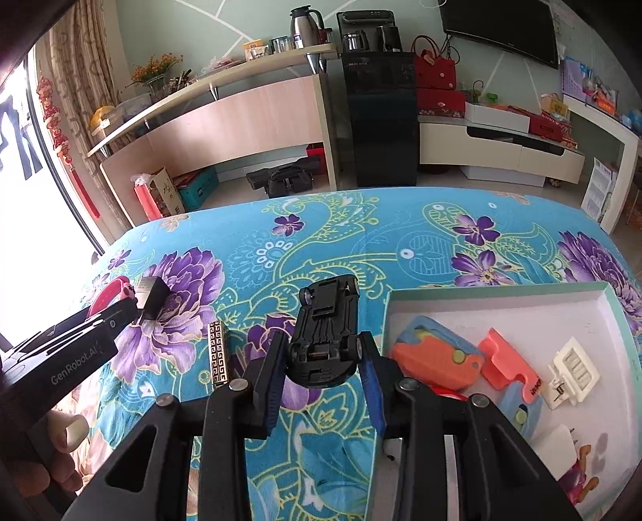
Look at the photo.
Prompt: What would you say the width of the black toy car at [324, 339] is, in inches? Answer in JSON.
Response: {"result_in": 1.3}

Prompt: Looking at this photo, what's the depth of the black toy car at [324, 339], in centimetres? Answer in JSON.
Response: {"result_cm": 11.7}

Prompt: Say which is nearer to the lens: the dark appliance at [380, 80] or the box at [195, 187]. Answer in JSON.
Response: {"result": "dark appliance"}

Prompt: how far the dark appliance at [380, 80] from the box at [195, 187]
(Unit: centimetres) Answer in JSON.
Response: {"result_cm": 123.9}

